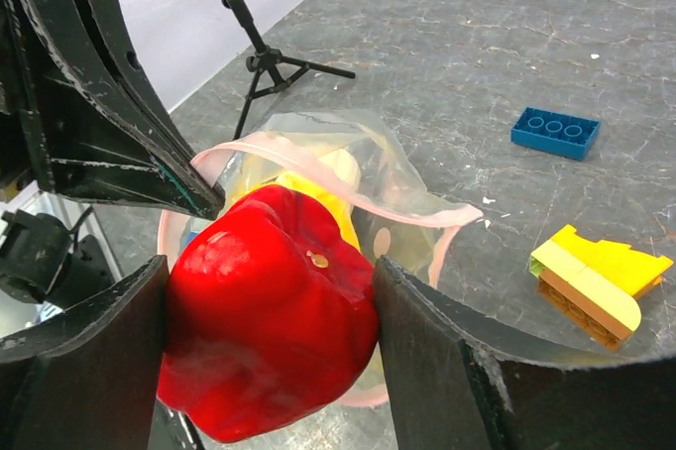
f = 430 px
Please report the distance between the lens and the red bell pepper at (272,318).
12.0 centimetres.

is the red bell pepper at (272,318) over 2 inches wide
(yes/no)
Yes.

